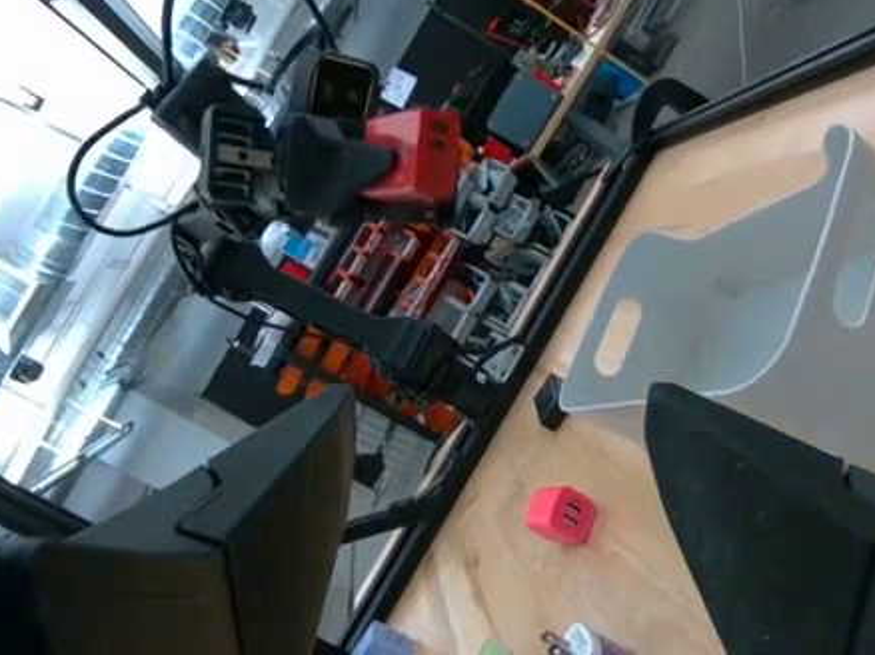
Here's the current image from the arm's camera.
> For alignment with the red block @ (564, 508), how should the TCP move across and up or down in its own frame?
It's 79 mm to the right and 241 mm down in the gripper's frame.
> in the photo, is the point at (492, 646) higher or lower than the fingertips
The point at (492, 646) is lower in the photo.
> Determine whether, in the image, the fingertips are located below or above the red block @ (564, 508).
In the image, the fingertips are above the red block @ (564, 508).
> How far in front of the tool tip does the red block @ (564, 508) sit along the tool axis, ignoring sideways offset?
280 mm along the approach axis.
